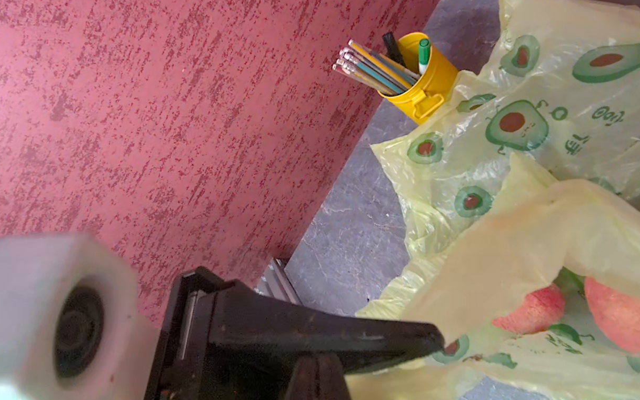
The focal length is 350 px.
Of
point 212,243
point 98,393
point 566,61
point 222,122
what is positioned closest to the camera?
point 98,393

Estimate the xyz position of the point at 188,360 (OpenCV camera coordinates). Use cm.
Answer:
(-4.9, 5.4, 13.1)

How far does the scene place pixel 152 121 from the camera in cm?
54.5

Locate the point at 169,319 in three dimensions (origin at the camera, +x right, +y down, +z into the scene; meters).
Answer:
(-0.062, 0.045, 0.146)

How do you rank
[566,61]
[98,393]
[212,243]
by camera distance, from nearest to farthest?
[98,393] → [566,61] → [212,243]

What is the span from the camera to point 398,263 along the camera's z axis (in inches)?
20.85

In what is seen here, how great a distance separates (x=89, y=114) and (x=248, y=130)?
0.797 feet

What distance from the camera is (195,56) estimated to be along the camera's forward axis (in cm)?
53.0

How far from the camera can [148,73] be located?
1.681ft

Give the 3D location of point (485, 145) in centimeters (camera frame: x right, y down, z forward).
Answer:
(20.1, -6.4, 43.8)

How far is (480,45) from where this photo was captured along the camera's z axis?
21.13 inches

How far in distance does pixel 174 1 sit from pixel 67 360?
20.95 inches

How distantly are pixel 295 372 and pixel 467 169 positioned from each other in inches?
16.69

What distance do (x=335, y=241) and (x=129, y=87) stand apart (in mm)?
407

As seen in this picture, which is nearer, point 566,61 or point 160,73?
point 566,61

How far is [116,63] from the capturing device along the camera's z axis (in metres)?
0.489

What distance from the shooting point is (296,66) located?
611 millimetres

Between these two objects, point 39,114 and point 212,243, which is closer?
point 39,114

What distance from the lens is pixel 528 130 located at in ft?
1.366

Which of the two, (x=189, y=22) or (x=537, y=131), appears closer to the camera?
(x=537, y=131)

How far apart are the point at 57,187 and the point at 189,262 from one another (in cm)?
25.5

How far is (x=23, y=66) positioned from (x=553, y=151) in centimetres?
66.1

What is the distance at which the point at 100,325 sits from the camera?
0.087m
